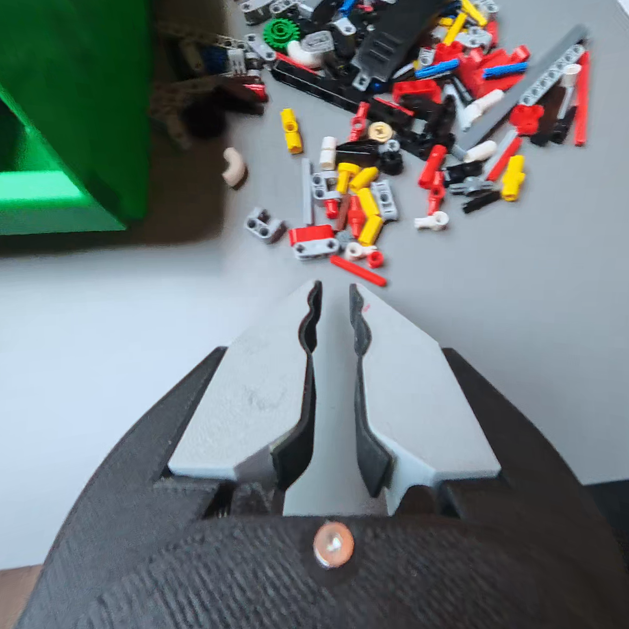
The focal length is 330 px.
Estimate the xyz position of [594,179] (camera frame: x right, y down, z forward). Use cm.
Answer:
(16.1, -7.8, 17.6)

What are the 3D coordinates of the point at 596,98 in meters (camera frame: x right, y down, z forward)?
(0.170, -0.130, 0.184)

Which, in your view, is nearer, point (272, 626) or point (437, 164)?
point (272, 626)

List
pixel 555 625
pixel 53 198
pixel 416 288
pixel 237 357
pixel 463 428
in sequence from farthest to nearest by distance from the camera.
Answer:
pixel 416 288 → pixel 53 198 → pixel 237 357 → pixel 463 428 → pixel 555 625

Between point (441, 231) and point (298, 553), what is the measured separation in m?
0.169

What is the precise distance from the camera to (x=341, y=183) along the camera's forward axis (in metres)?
0.179

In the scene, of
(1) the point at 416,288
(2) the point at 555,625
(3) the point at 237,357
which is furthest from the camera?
(1) the point at 416,288

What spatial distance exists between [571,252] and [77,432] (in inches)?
10.76

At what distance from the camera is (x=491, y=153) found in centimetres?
17.6

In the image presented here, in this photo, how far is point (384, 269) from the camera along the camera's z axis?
175 mm

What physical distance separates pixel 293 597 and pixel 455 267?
0.164m

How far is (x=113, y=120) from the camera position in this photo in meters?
0.157

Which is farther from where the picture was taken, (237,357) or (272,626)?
(237,357)

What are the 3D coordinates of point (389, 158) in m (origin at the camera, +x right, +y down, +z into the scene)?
(0.043, -0.087, 0.179)

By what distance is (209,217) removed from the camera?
0.187 m

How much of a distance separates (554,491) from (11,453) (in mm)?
223

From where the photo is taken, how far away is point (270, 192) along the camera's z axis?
187 mm

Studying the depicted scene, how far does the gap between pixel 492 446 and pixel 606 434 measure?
0.467 ft

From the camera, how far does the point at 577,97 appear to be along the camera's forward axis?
0.599 ft

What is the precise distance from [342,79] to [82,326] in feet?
0.649

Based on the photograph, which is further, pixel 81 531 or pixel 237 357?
pixel 237 357

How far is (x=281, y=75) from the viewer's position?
19.3 cm

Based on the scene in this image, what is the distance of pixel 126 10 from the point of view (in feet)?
0.569
